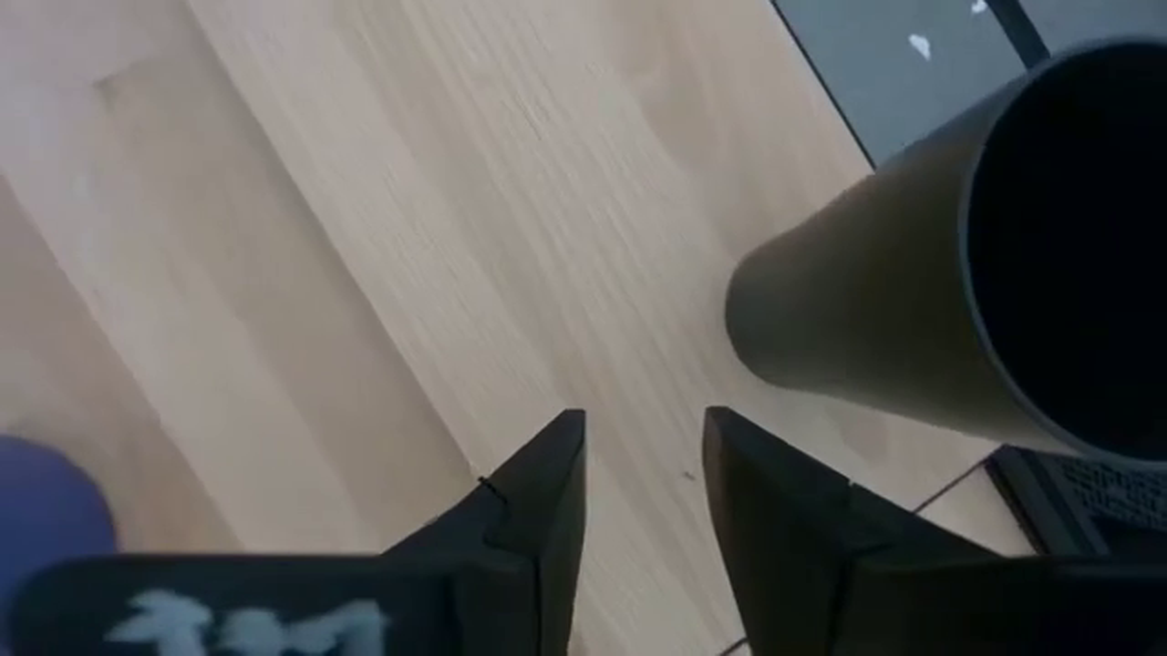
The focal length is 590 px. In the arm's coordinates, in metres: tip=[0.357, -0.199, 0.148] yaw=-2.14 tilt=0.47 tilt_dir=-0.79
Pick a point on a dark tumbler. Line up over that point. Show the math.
Dark tumbler: pixel (950, 307)
Going straight down, the gripper lands at: (581, 410)
Offset right in the picture: about 0.049 m
Offset up in the picture: about 0.021 m
Picture right, in the arm's axes = (cos(yaw), sin(yaw)) = (cos(-2.14), sin(-2.14)) = (-0.539, -0.842)
Picture up, in the arm's axes = (-sin(yaw), cos(yaw)) = (0.842, -0.539)
Move = offset right * picture right + offset up * picture up = 0.049 * (-0.539, -0.842) + 0.021 * (0.842, -0.539) = (-0.009, -0.053) m
Target = tip + move = (0.357, -0.199) + (-0.009, -0.053) = (0.348, -0.252) m
Length of the move = sqrt((-0.009)^2 + (-0.053)^2) = 0.054 m
Lined up already (within 0.02 m)? 0.054 >= 0.02, so no
